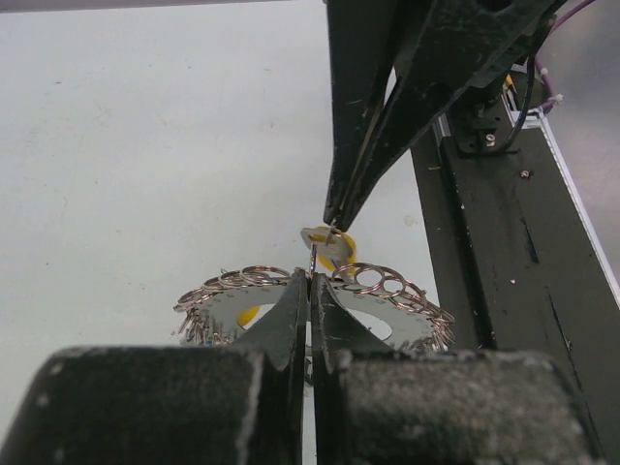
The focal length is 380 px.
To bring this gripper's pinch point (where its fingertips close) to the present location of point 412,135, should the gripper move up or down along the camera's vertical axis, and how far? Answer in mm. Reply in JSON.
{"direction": "up", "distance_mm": 51}

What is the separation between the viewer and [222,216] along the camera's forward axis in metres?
0.41

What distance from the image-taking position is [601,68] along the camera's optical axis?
0.50 metres

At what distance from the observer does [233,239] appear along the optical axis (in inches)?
15.64

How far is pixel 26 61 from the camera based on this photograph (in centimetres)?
54.1

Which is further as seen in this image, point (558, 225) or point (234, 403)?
point (558, 225)

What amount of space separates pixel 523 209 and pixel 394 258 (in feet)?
0.49

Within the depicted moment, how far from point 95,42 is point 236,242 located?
417 millimetres

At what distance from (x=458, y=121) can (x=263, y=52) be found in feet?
0.94

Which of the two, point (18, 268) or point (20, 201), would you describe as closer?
point (18, 268)

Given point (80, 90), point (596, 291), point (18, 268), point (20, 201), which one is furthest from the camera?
point (80, 90)

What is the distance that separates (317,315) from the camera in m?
0.10

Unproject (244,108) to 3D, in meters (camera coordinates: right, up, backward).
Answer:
(-0.089, 0.163, -0.486)

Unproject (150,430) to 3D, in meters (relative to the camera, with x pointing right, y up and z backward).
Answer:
(-0.013, -0.016, -0.030)

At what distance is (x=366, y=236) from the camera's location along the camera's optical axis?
39.5 centimetres

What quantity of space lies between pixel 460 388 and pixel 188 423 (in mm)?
23

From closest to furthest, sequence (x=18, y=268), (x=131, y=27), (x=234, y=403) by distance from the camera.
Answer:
1. (x=234, y=403)
2. (x=18, y=268)
3. (x=131, y=27)

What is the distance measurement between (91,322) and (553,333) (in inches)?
16.91

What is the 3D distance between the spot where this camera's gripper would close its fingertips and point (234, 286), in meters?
0.05

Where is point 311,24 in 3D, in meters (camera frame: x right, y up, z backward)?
(-0.003, 0.316, -0.563)

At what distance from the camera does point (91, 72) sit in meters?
0.53

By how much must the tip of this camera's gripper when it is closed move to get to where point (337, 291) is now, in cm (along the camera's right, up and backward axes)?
(1.2, -0.7, -1.8)

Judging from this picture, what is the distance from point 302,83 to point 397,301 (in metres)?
0.41

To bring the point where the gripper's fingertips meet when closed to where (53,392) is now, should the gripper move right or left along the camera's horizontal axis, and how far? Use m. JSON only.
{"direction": "left", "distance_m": 0.021}

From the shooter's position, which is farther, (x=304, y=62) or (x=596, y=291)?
(x=304, y=62)

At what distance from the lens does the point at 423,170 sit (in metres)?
0.44

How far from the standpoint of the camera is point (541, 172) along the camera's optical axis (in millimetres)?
420
